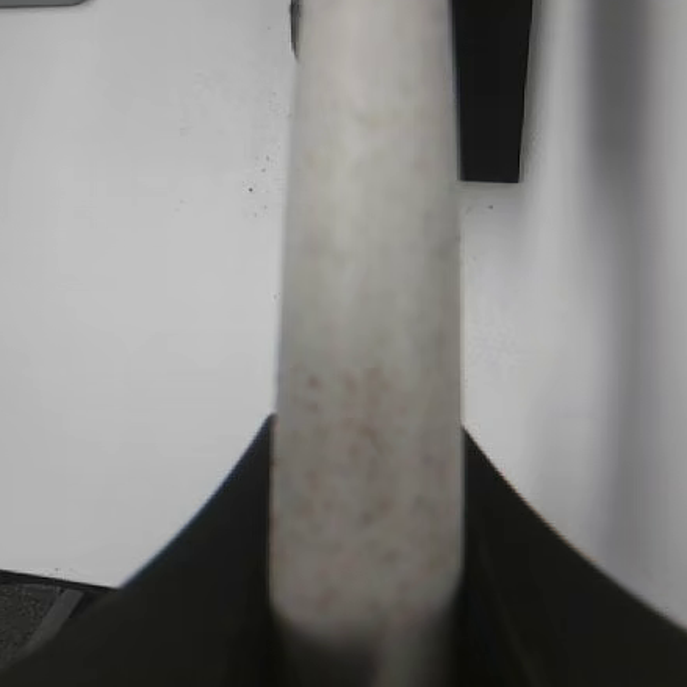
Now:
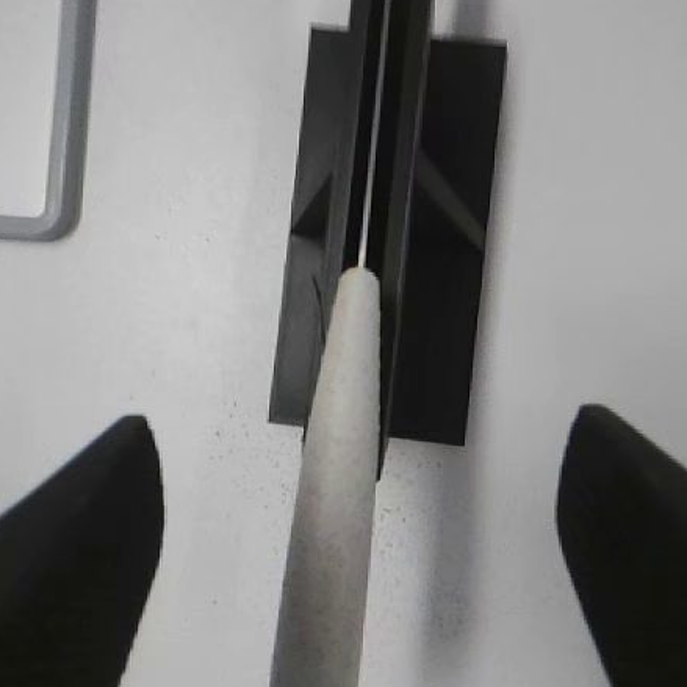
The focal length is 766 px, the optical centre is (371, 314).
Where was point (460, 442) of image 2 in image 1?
[515, 180]
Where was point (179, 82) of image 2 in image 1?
out of view
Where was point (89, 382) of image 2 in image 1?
[121, 147]
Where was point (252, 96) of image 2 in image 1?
out of view
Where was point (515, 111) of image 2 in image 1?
out of view
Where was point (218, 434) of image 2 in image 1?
[253, 191]
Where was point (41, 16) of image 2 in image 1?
out of view
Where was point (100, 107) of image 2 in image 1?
out of view
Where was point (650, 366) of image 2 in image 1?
out of view
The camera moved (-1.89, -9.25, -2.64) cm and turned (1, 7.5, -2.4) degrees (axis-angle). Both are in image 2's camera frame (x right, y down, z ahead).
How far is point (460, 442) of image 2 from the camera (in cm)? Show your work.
In image 1: (515, 180)
Lens distortion: small
Without the rotation = (515, 180) rotated by (-1, -7.5, 2.4) degrees = (418, 200)
Disparity in y = 200 - 442 = -242 px
Pixels from centre = 200 - 314 = -114 px
Depth = (focal length · move down - pixels from centre · move ahead) / disparity = (766 · (-9.25) - (-114) · (-2.64)) / (-242) = (-7085.5 - 300.96) / (-242) = -7386.46 / (-242) = 30.5 cm
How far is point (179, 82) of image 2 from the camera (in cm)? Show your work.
In image 1: out of view, so can't triangulate
Estimated depth ≈ 31.3 cm
